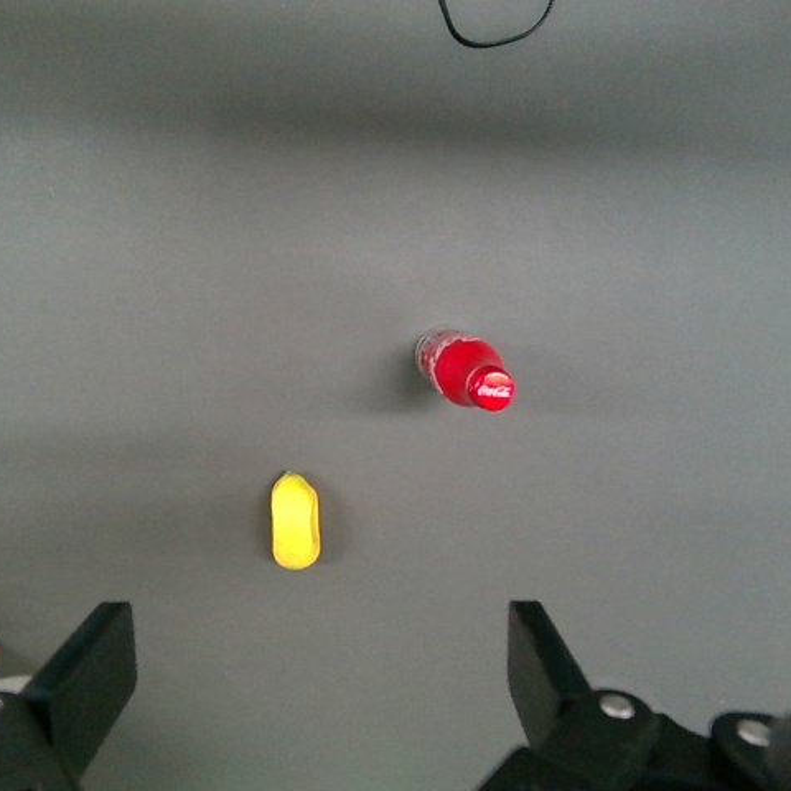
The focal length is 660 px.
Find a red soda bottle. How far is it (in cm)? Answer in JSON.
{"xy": [468, 369], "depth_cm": 45.6}
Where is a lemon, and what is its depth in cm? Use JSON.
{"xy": [295, 519], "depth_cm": 56.6}
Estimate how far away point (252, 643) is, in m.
0.64
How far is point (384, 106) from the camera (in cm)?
55.7
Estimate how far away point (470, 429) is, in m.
0.61
